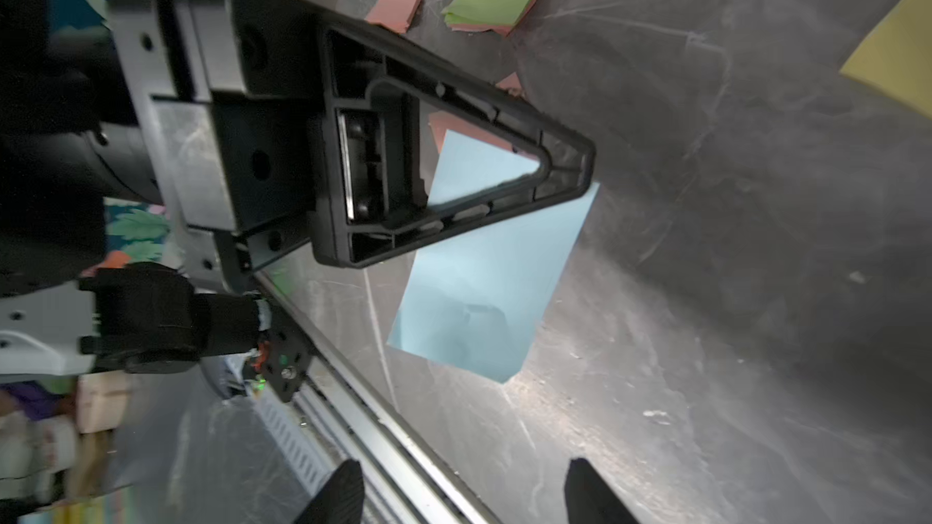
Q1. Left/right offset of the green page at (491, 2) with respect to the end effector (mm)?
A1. right 28

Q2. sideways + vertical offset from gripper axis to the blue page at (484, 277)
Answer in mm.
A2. right 11, up 35

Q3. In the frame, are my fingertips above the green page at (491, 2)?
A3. no

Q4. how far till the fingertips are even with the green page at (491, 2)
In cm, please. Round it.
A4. 27

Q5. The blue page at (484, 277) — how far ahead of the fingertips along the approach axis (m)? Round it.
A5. 0.05

